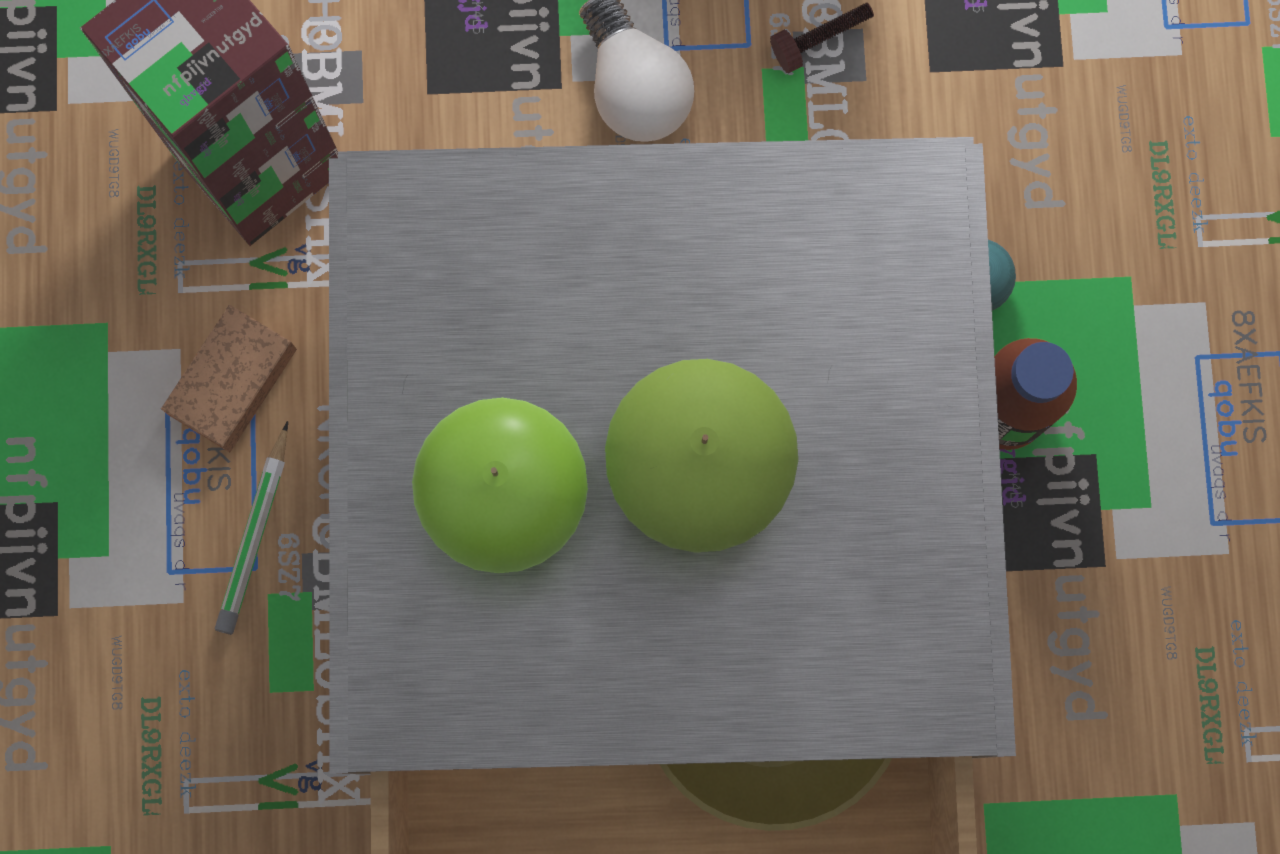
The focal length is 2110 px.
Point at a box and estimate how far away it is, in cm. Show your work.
Position in the image: (221, 102)
Opposite edges: (161, 139), (285, 41)
Apparent span = √((285 − 161)² + (139 − 41)²) = 158 px
Real span ≈ 8.2 cm
Depth = focal length × real span / apparent span = 2110 × 8.2 / 158 = 109.5 cm
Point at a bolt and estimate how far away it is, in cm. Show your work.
Position in the image: (806, 41)
Opposite edges: (776, 56), (871, 9)
Apparent span = √((871 − 776)² + (56 − 9)²) = 106 px
Real span ≈ 6.5 cm
Depth = focal length × real span / apparent span = 2110 × 6.5 / 106 = 129.4 cm
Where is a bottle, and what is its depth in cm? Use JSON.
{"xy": [1031, 390], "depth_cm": 109.3}
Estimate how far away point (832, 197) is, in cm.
96.6
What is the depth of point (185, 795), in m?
1.167
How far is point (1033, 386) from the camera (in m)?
1.093
